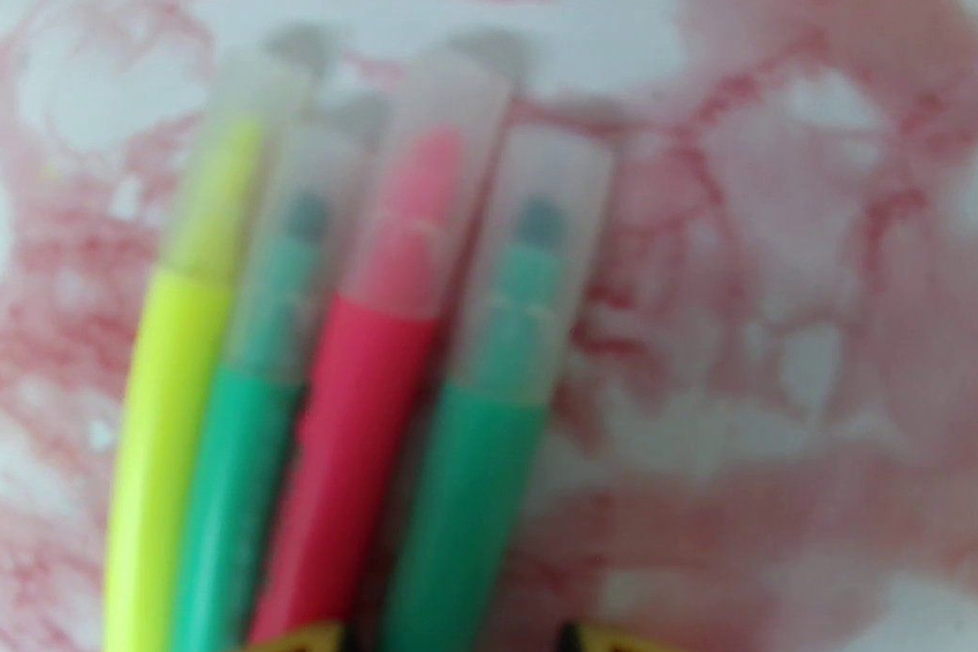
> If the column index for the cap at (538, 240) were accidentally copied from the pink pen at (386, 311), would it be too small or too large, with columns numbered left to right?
too small
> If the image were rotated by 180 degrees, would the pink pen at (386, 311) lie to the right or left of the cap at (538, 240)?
right
